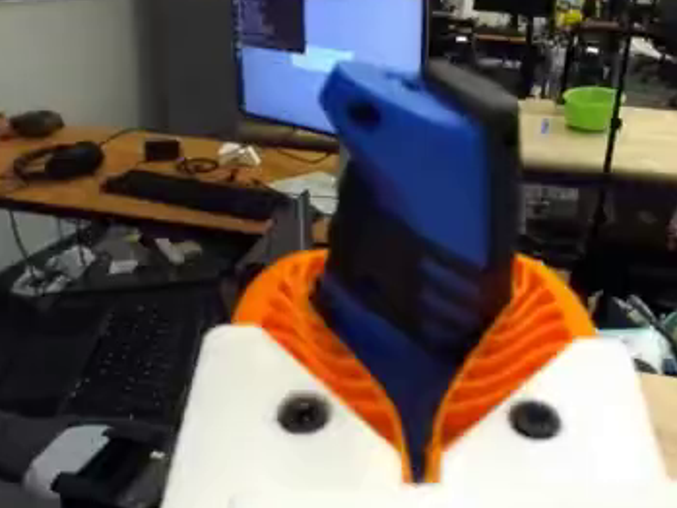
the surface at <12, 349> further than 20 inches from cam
Yes.
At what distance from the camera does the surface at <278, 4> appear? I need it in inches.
It's about 61.2 inches away.
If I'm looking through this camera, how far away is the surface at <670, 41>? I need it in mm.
The depth is 5997 millimeters.
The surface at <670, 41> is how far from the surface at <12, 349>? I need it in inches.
Best guess: 252.2 inches.
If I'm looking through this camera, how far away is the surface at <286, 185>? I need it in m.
1.628 meters, roughly.
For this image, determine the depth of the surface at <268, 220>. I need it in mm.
Around 1466 millimeters.
